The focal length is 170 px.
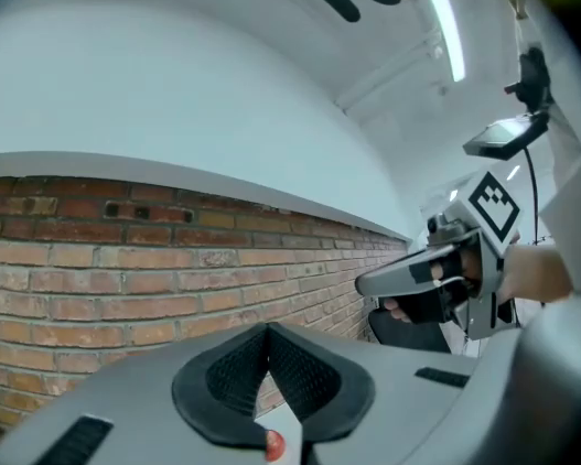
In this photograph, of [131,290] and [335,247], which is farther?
[335,247]

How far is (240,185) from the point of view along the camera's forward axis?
1.301 feet

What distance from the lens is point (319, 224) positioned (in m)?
0.778

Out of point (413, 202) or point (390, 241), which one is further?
point (413, 202)

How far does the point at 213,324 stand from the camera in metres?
0.352

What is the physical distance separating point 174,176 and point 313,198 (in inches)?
16.08

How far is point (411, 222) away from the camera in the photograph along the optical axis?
2292mm

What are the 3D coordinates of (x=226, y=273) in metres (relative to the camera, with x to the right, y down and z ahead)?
(-0.172, 0.112, 0.419)

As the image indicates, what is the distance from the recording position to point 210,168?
0.317 metres

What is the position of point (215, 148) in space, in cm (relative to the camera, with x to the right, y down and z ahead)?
(-16.5, -19.6, 33.7)

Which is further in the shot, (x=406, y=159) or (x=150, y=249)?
(x=406, y=159)

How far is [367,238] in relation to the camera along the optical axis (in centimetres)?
116.5

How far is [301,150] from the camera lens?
59.1 centimetres

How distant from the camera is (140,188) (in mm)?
311

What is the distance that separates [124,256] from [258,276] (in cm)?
36.1

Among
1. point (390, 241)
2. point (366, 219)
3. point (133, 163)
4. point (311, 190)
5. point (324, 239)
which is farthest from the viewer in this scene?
point (390, 241)

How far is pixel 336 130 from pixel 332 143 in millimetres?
244

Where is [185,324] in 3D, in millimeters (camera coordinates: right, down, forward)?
(-242, 215, 307)

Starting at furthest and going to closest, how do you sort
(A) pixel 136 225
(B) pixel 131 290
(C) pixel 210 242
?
(C) pixel 210 242 > (A) pixel 136 225 > (B) pixel 131 290

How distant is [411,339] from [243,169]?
3.513 feet

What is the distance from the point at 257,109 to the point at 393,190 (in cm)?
185.8

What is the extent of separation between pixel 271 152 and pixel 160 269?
0.432 m

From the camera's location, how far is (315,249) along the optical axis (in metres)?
0.712
